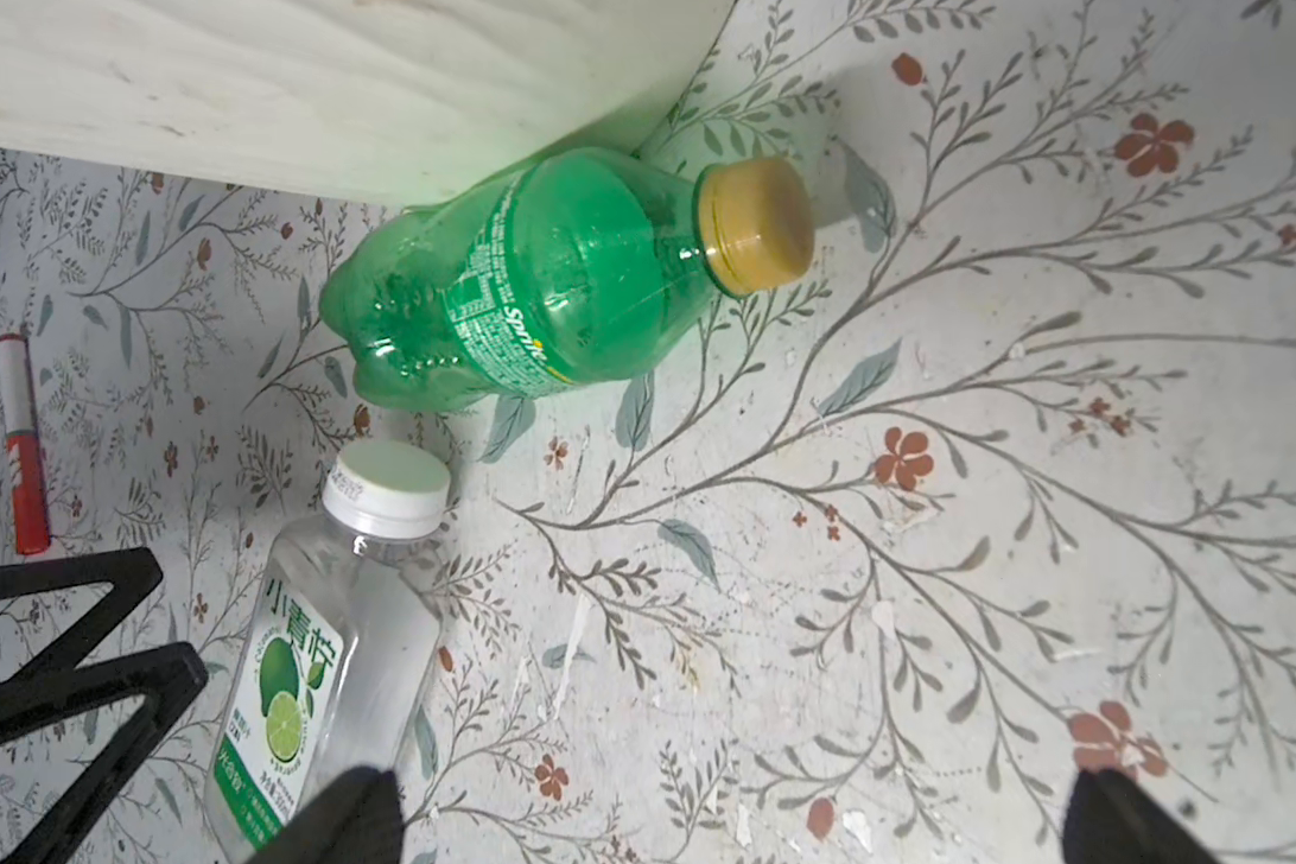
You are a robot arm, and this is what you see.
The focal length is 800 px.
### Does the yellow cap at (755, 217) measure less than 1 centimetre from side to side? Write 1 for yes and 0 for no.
0

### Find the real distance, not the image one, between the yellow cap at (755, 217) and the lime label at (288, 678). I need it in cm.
Roughly 23.5 centimetres.

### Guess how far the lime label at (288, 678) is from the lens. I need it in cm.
It's about 28.4 centimetres away.

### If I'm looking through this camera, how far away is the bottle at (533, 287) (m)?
Estimated at 0.202 metres.

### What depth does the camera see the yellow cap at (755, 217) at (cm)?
Approximately 18.5 centimetres.

